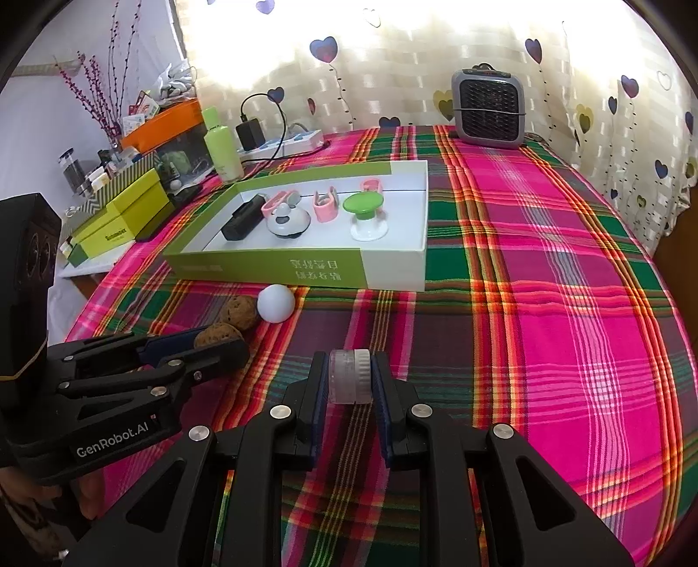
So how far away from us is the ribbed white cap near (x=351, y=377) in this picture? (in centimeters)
about 11.3 cm
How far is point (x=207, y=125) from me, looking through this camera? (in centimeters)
about 35.4 cm
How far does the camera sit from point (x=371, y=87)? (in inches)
about 17.9 in
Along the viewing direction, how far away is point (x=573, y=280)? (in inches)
about 5.7 in
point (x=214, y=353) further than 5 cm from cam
yes
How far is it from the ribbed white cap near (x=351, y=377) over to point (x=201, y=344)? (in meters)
about 0.092 m
